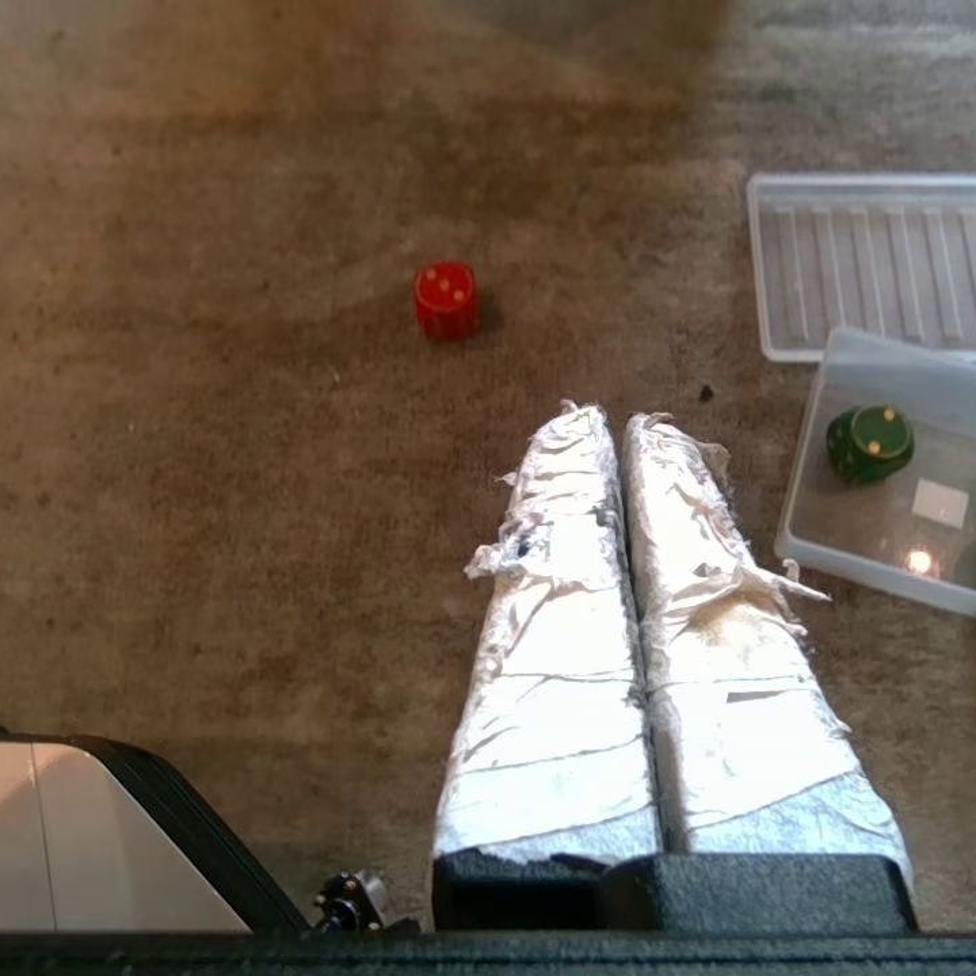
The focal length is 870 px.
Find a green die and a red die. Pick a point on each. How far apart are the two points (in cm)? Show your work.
Green die: pixel (870, 442), depth ≈ 64.7 cm
Red die: pixel (443, 279), depth ≈ 70.4 cm
Gap across the image ≈ 35.1 cm
Depth gap = 70.4 − 64.7 = 5.7 cm
Straight-line distance = √(gap across the image² + depth gap²) = √(35.1² + 5.7²) = 35.6 cm
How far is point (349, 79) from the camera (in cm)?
83.2
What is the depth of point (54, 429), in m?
0.721
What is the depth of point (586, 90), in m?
0.823
